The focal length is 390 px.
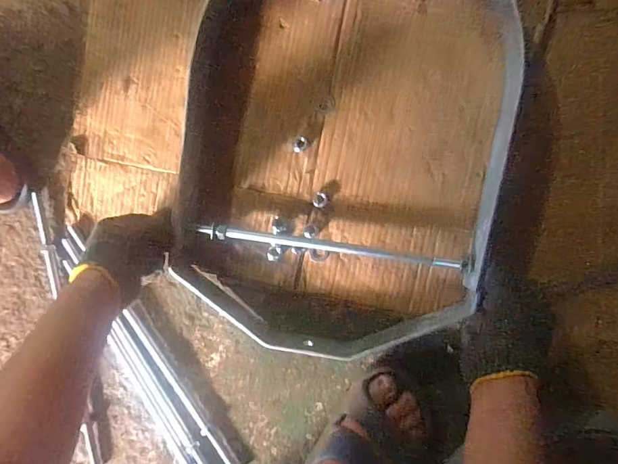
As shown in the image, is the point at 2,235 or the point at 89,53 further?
the point at 2,235

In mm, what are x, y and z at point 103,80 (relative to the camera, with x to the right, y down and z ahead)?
(-283, -208, 540)

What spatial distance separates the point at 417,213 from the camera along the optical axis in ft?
1.617

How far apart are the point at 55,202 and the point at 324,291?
417 mm

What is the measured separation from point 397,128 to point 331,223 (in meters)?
0.144

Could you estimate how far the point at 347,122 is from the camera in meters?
0.494

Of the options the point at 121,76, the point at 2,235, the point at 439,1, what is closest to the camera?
the point at 439,1

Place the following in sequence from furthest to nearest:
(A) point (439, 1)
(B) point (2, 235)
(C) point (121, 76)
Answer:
(B) point (2, 235)
(C) point (121, 76)
(A) point (439, 1)

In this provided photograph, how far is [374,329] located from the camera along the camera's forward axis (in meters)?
0.519

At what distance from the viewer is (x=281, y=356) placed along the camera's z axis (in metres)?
0.548

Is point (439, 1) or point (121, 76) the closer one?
point (439, 1)

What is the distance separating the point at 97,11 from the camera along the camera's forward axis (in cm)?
53.5

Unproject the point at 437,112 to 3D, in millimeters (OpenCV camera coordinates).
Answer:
(157, -146, 481)

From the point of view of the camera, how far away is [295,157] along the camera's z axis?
50.7cm

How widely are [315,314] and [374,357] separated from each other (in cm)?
9.8

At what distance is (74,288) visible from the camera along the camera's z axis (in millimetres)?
368

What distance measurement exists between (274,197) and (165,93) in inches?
7.92

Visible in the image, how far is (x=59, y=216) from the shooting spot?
58.0cm

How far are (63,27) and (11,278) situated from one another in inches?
14.96

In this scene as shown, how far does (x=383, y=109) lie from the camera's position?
1.599 ft

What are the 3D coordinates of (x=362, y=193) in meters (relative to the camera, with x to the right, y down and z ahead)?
(0.068, -0.049, 0.499)

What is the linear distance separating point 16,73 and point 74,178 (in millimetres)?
180

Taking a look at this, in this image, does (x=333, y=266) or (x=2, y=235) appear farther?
(x=2, y=235)
